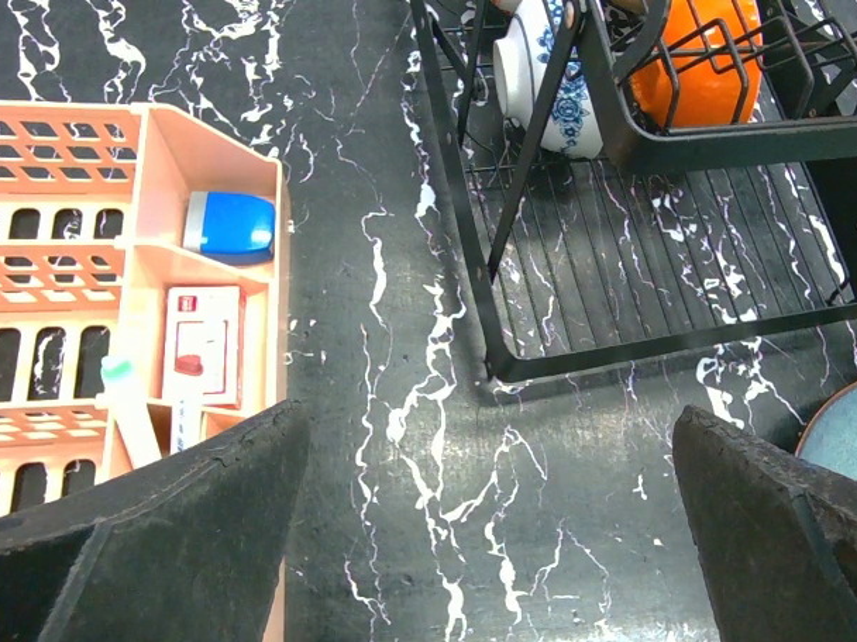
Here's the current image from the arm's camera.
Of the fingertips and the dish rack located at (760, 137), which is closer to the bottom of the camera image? the fingertips
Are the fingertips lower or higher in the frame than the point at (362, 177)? lower
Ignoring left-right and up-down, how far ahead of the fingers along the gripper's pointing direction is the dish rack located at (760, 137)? 8.6 cm
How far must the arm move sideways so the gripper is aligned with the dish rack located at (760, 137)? 8.2 cm to the right
